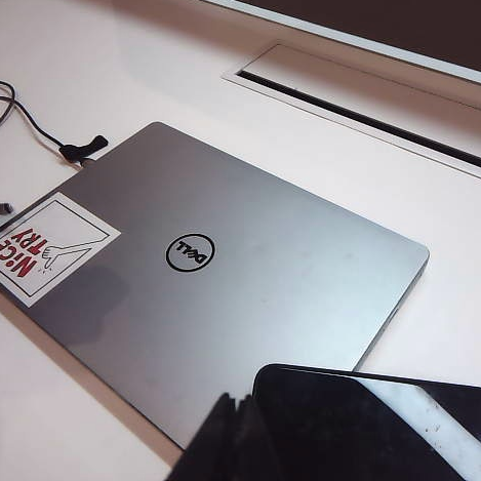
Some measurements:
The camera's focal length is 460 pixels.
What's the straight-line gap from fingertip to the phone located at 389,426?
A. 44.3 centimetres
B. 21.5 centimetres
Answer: B. 21.5 centimetres
